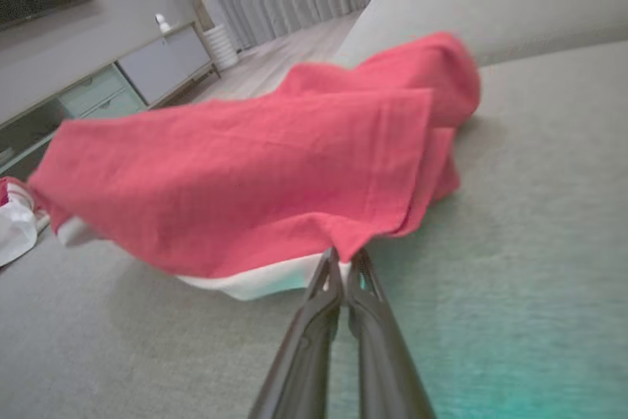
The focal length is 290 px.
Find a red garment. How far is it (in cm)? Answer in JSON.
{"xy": [233, 185], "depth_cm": 11.7}
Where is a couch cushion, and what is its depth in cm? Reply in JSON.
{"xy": [510, 29], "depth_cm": 38.1}
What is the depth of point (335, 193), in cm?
11.9
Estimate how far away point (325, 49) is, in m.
2.156
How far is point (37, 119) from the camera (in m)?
1.600
